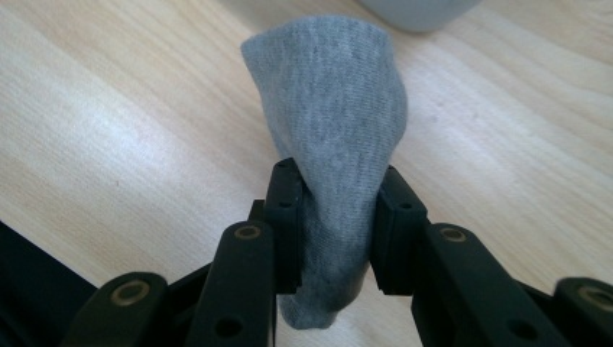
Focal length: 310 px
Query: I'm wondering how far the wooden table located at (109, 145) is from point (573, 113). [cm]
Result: 24.8 cm
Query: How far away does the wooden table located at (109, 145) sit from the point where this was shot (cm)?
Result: 16.3 cm
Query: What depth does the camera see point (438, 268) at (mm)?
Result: 65 mm
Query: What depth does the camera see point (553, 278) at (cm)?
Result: 17.4 cm
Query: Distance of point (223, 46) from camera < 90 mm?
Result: no
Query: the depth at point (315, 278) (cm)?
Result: 8.8 cm
